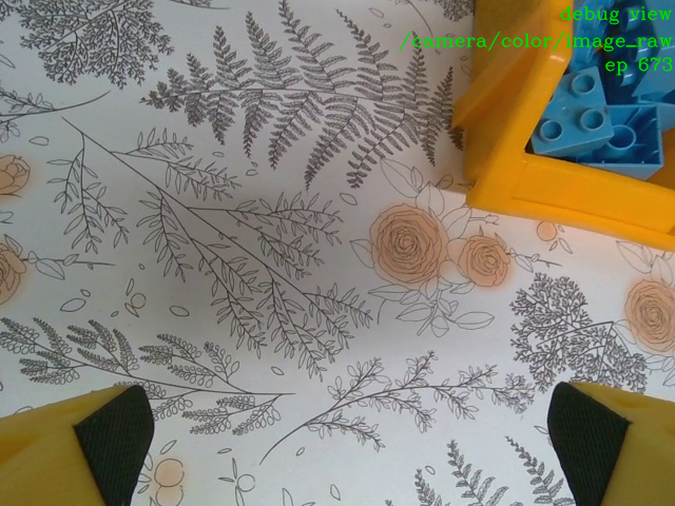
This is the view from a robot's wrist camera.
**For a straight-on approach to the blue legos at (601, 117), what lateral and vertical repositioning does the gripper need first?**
10.7cm to the right, 4.9cm up.

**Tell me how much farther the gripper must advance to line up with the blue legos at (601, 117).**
Roughly 10.9cm.

